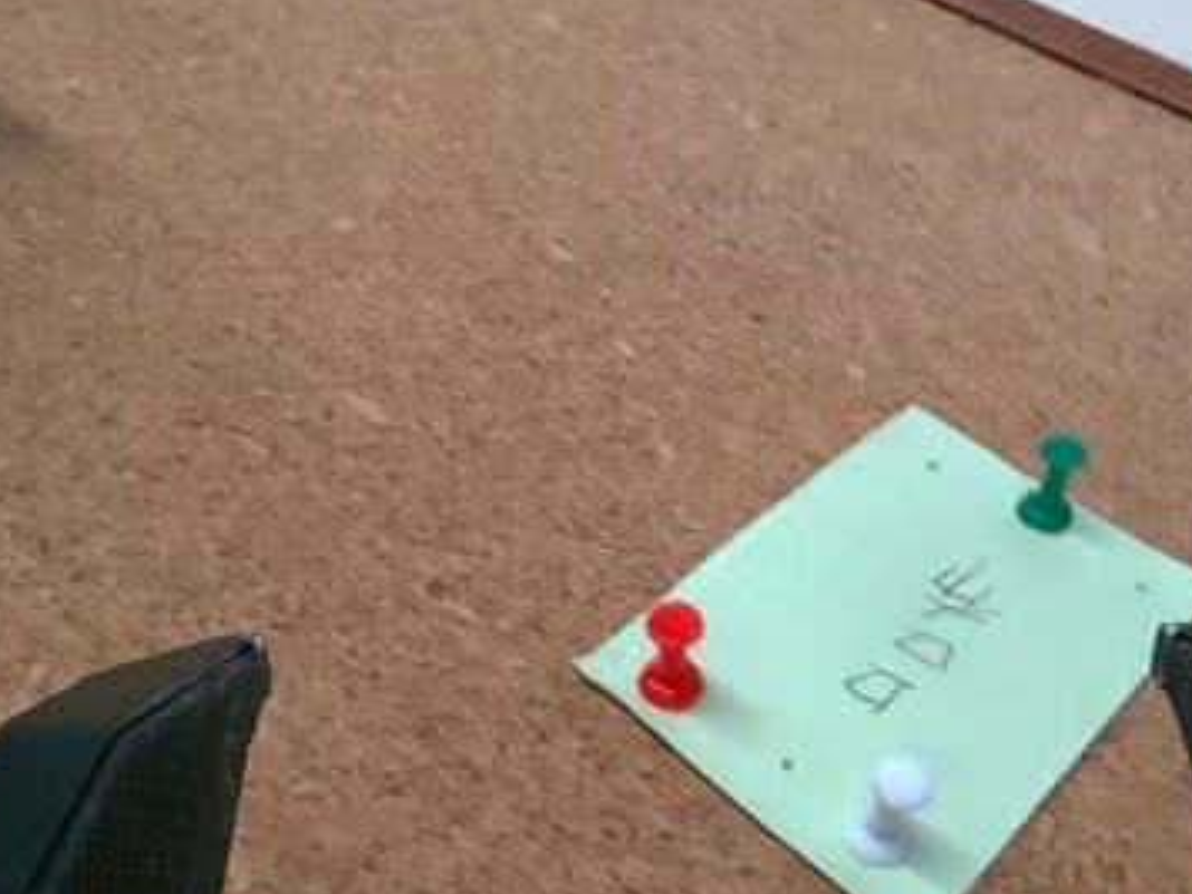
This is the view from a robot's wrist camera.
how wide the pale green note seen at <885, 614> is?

The breadth of the pale green note seen at <885, 614> is about 2.0 in.

